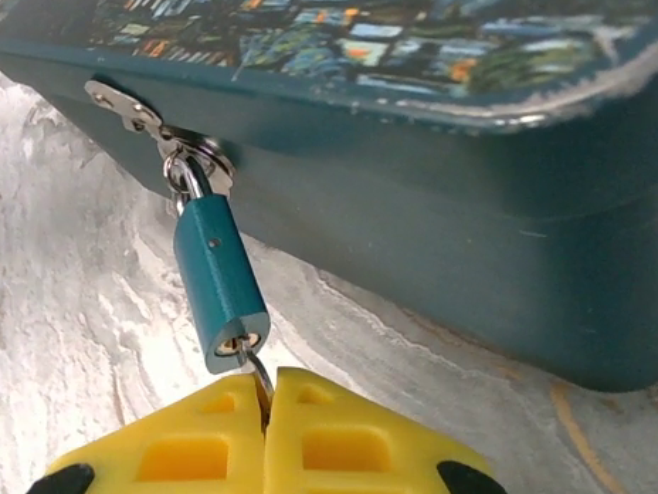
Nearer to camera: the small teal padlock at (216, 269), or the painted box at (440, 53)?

painted box

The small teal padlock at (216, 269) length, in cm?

4.2

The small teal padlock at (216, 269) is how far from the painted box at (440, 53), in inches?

2.0

